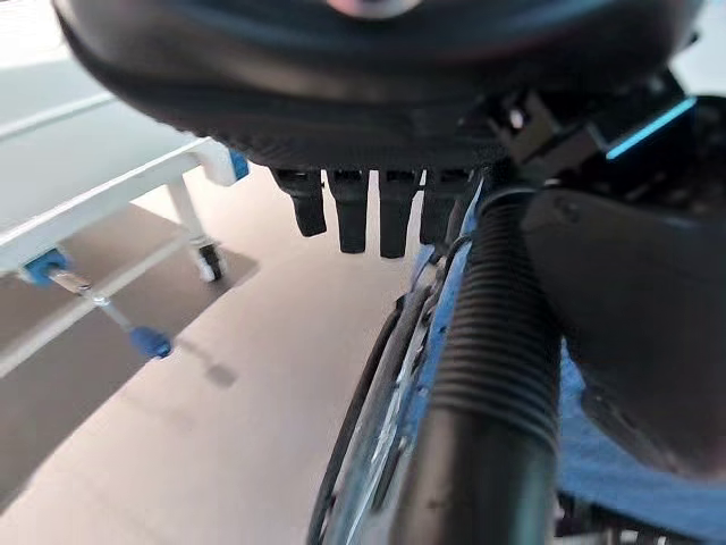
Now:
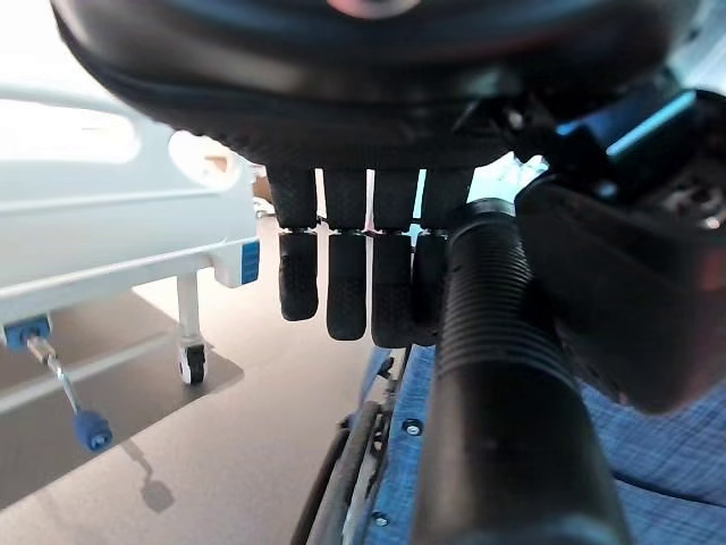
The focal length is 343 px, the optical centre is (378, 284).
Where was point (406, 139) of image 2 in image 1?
on the gripper
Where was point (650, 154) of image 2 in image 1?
on the gripper
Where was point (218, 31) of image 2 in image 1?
on the gripper
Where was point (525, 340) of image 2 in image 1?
on the gripper
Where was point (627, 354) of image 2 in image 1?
on the gripper
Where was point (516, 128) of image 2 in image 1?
on the gripper
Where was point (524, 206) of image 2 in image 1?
on the gripper
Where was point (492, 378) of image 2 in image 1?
on the gripper
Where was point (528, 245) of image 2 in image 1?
on the gripper
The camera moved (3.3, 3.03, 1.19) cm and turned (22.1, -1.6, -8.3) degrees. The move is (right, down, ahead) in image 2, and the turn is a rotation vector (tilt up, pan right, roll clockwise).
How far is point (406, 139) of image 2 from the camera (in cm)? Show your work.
Match in image 1: it moves with the camera, so can't triangulate
Estimated depth ~ 6.5 cm
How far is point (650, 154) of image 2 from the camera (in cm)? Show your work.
Match in image 1: it moves with the camera, so can't triangulate
Estimated depth ~ 5.1 cm
